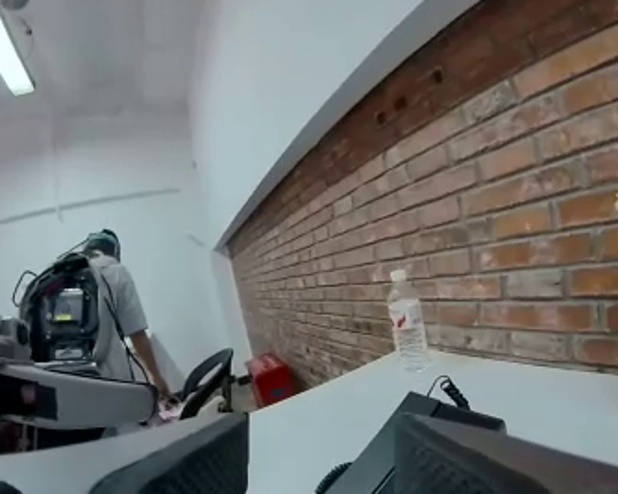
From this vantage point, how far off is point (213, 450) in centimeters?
7
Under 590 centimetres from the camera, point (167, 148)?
yes
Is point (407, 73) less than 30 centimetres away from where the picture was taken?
no
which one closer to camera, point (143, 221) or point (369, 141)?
point (369, 141)
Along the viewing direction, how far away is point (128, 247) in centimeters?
249
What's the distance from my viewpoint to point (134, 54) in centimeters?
205
